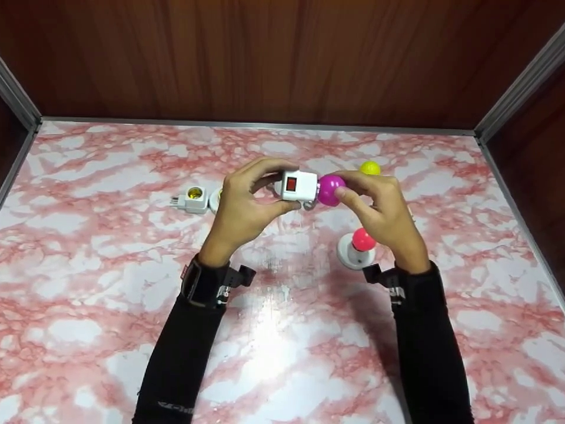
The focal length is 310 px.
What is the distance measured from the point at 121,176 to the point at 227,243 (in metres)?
0.411

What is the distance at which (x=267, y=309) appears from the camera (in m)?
0.554

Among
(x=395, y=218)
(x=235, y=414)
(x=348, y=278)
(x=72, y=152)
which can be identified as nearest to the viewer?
(x=395, y=218)

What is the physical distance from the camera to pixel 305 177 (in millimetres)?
419

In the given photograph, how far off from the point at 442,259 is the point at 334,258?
22.7 centimetres

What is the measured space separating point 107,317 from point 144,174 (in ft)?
1.013

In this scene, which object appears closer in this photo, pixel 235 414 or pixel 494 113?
pixel 235 414

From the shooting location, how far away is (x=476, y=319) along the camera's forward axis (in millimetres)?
592

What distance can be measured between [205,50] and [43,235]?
49.8 cm

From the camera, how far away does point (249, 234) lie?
39.6 centimetres

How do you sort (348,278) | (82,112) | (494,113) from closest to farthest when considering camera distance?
(348,278)
(82,112)
(494,113)

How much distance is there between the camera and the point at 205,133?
75.9 cm

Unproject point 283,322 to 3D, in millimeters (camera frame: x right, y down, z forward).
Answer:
(1, 195, 547)

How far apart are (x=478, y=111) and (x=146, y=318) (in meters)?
0.937

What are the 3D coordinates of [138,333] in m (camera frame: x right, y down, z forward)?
(-0.243, 0.204, 0.509)

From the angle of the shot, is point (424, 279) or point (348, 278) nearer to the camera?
point (424, 279)

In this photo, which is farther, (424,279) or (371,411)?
(371,411)

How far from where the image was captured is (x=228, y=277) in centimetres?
41.5

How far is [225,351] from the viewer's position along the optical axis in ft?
1.669

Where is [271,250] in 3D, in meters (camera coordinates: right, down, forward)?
(-0.023, 0.076, 0.616)

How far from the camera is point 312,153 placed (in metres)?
0.765

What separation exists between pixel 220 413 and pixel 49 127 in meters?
0.726

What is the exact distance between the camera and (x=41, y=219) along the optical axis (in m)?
0.591
